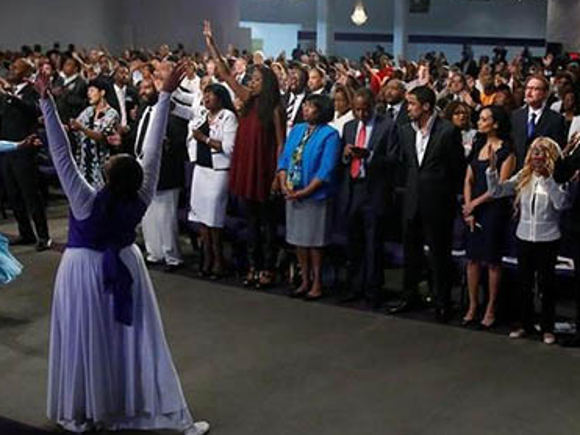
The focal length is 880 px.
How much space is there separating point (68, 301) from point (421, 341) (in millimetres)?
2708

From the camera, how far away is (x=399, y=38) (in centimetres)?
3502

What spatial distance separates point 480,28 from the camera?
133 ft

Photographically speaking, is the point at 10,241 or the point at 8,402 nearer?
the point at 8,402

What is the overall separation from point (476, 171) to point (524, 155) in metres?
0.57

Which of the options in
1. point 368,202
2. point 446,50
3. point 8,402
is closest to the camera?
point 8,402

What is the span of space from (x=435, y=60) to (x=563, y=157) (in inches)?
431

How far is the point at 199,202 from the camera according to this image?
25.0 ft

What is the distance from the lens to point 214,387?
527 cm

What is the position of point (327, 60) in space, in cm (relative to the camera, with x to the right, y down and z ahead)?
(75, -313, 1750)

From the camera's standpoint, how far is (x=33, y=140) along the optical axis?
5741mm

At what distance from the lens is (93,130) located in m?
8.04

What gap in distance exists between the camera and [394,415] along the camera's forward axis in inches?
190

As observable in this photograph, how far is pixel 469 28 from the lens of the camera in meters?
40.8

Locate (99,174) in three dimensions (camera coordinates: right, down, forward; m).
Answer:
(-1.78, -0.40, 8.30)

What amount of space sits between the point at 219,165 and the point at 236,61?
542 cm

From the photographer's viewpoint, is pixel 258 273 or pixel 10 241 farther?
pixel 10 241

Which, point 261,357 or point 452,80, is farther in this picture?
point 452,80

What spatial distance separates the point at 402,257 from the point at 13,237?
14.7 feet

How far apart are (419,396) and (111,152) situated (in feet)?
14.1

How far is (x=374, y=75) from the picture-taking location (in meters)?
13.4

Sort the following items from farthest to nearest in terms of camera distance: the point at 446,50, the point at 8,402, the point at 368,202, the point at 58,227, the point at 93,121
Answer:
the point at 446,50 → the point at 58,227 → the point at 93,121 → the point at 368,202 → the point at 8,402

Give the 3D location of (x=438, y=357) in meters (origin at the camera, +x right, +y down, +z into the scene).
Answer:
(0.98, 0.92, 5.76)
